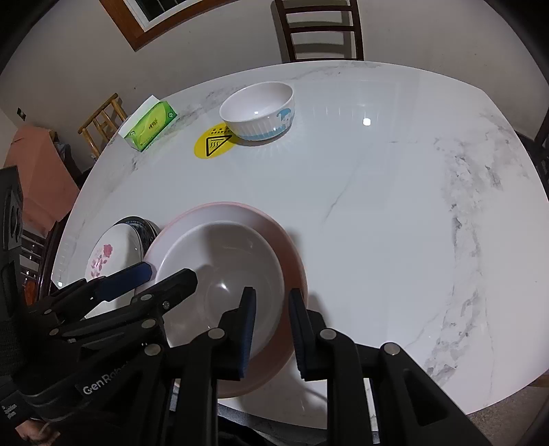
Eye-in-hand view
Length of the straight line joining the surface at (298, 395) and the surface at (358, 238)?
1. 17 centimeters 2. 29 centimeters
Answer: 1.
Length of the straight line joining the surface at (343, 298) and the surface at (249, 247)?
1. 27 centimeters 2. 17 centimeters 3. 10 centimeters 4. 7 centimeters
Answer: 3.
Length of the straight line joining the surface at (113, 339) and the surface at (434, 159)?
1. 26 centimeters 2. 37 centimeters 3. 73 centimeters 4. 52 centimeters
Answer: 2.
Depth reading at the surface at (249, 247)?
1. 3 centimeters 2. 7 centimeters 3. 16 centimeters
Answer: 3.
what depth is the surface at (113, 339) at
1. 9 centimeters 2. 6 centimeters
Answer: 2.
